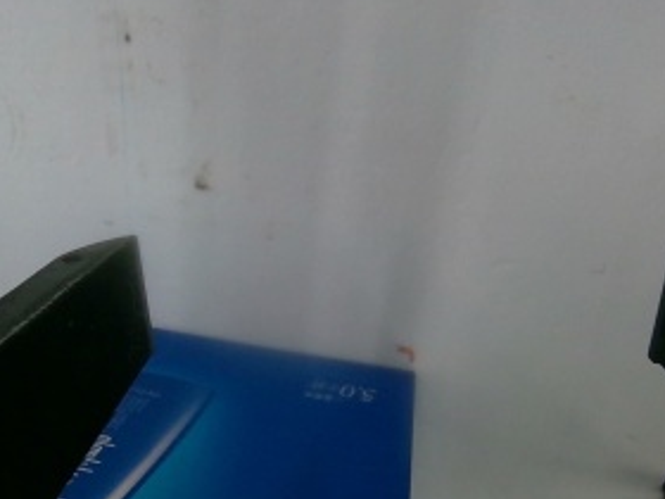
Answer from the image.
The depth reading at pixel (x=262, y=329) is 28.0 cm.
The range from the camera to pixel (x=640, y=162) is 22.2 cm.
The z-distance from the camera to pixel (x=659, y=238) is 23.1 cm.
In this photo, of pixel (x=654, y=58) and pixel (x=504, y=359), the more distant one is pixel (x=504, y=359).
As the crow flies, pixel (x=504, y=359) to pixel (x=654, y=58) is 15.4 cm.
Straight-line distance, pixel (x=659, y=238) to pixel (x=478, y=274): 8.3 cm.
